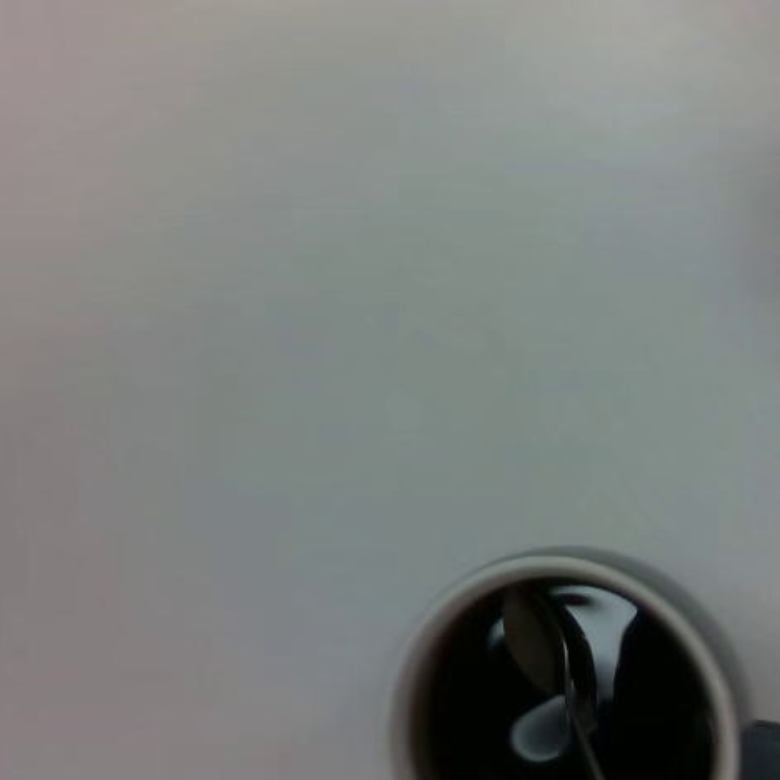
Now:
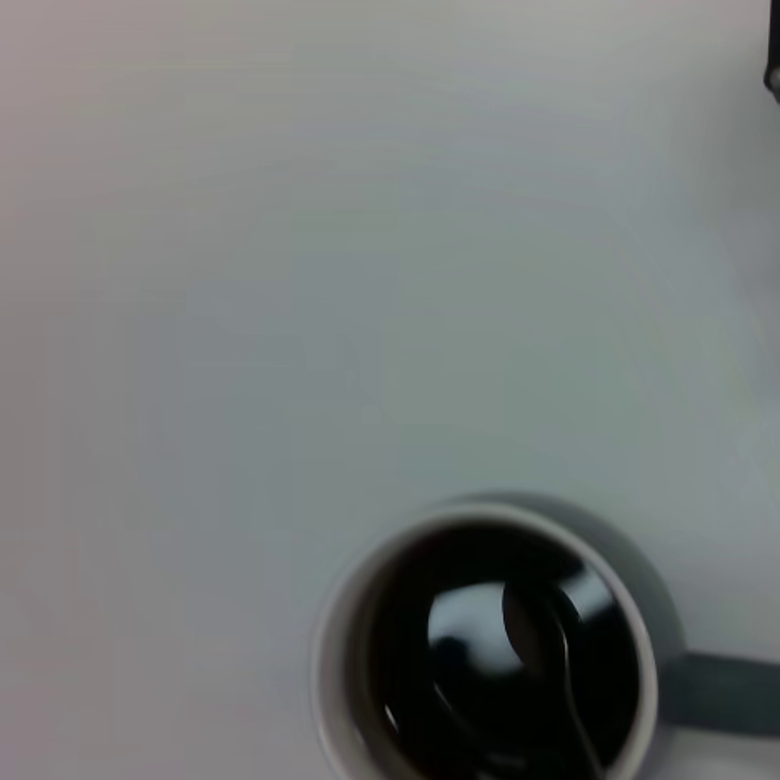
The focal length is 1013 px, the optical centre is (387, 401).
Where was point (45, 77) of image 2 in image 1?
[129, 122]
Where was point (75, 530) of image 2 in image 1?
[138, 564]
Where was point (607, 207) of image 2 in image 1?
[683, 265]
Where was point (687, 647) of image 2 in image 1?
[757, 714]
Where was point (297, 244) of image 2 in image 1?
[370, 290]
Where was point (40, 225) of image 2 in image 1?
[118, 264]
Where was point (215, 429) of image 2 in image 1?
[282, 469]
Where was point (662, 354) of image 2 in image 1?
[736, 411]
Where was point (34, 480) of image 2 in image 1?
[99, 513]
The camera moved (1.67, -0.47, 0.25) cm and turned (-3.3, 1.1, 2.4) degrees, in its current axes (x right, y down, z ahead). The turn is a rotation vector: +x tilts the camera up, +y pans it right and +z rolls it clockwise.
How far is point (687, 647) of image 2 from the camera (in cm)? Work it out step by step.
Match in image 1: (757, 714)
Lens distortion: small
Corrected for the turn = (757, 714) rotated by (3.3, -1.1, -2.4) degrees = (741, 634)
Shift in x = 741 - 687 = 54 px
Pixels from centre = 741 - 387 = 354 px
Depth = (focal length · move right - pixels from centre · move ahead) / shift = (1013 · 1.67 - 354 · 0.25) / 54 = (1691.71 - 88.5) / 54 = 1603.21 / 54 = 29.7 cm
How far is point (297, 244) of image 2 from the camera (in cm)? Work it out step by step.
Match in image 1: (370, 290)
Lens distortion: small
Corrected for the turn = (370, 290) rotated by (3.3, -1.1, -2.4) degrees = (344, 232)
Shift in x = 344 - 297 = 47 px
Pixels from centre = 344 - 387 = -43 px
Depth = (focal length · move right - pixels from centre · move ahead) / shift = (1013 · 1.67 - (-43) · 0.25) / 47 = (1691.71 - (-10.75)) / 47 = 1702.46 / 47 = 36.2 cm
